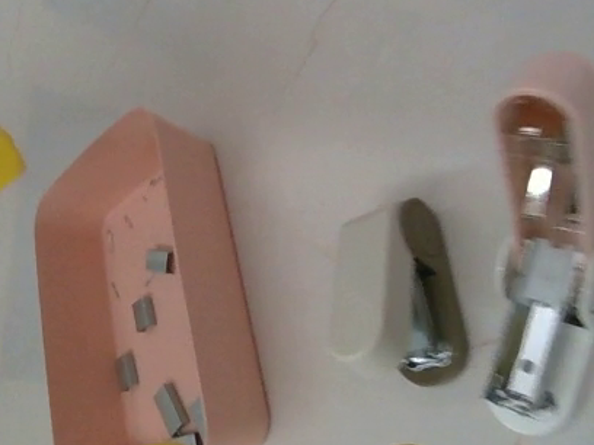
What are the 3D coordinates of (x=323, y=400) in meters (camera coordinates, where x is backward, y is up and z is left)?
(-0.239, -0.076, -0.011)

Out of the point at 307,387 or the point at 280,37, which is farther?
the point at 280,37

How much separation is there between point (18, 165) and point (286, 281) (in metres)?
0.12

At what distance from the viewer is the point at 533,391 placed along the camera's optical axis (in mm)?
172

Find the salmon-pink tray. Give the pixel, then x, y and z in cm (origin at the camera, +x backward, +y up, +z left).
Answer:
(232,310), at (-26.4, -4.1, 3.0)

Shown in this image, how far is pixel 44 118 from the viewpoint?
45.9cm

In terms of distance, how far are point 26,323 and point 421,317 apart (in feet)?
1.16

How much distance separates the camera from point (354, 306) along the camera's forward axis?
7.43 inches

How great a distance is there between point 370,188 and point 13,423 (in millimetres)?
363

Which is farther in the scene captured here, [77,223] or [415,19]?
[77,223]

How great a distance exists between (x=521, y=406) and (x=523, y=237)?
2.06 inches

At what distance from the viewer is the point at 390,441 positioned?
216 millimetres

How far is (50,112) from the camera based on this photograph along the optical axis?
454 mm

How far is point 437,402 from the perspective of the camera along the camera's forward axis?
206mm

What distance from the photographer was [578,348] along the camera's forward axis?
6.66 inches

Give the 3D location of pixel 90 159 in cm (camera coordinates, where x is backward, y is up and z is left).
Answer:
(-32.0, 3.5, 11.5)

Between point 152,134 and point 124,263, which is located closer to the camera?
point 152,134

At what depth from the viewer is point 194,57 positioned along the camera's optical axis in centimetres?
33.4
